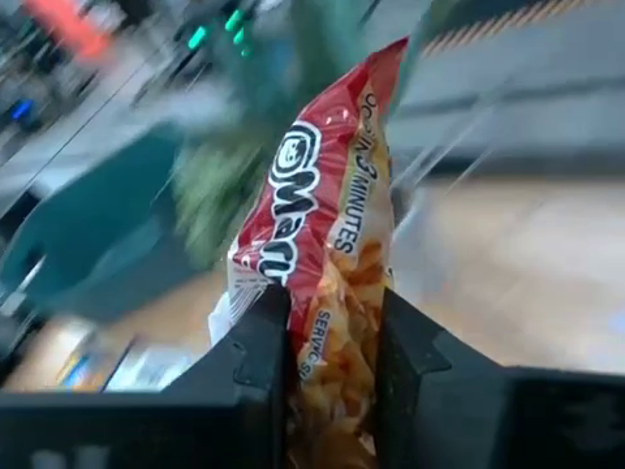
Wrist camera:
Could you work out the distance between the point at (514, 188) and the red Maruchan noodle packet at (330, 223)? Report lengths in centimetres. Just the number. 32
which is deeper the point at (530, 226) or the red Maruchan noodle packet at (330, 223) point at (530, 226)
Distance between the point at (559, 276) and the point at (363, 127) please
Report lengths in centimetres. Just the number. 25
